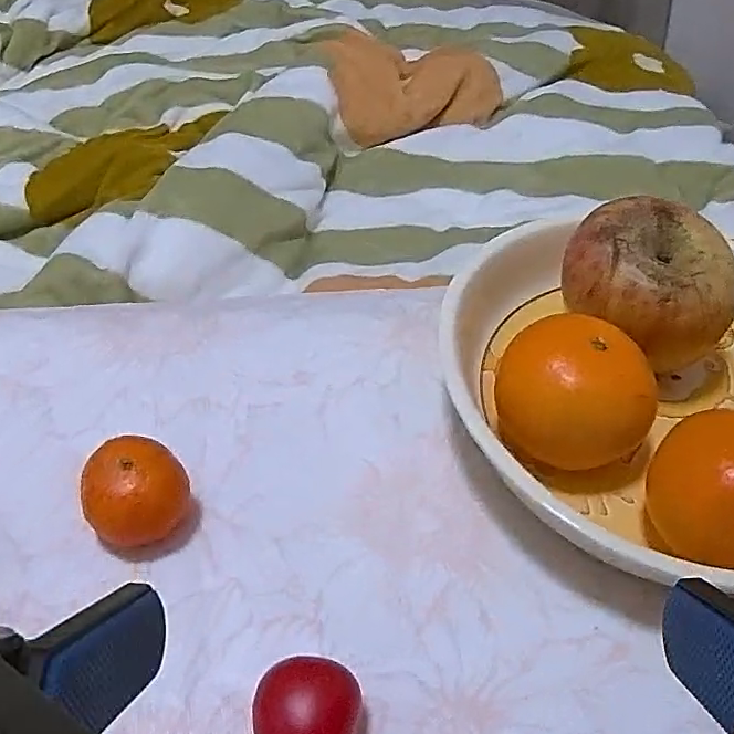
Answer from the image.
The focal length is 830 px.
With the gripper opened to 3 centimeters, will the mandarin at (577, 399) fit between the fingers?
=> No
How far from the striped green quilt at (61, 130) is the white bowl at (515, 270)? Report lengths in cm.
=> It comes to 62.1 centimeters.
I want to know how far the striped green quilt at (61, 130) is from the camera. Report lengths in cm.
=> 76.0 centimeters, roughly.
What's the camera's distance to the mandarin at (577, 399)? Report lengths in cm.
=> 27.3 centimeters, roughly.
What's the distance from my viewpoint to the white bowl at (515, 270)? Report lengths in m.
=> 0.348 meters.
